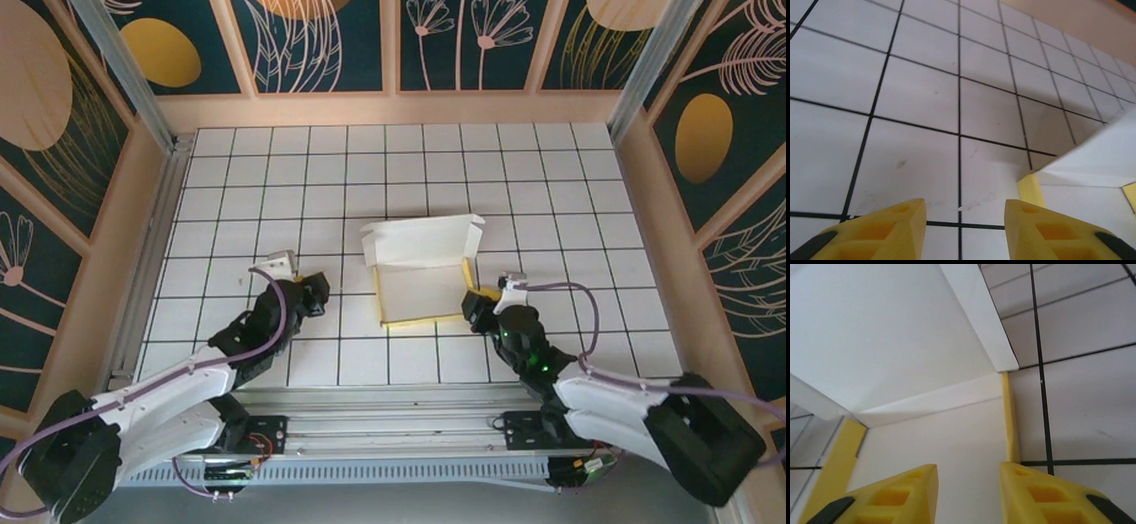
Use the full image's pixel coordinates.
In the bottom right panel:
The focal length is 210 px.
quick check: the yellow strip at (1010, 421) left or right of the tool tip Right
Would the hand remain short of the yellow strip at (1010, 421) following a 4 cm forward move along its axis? Yes
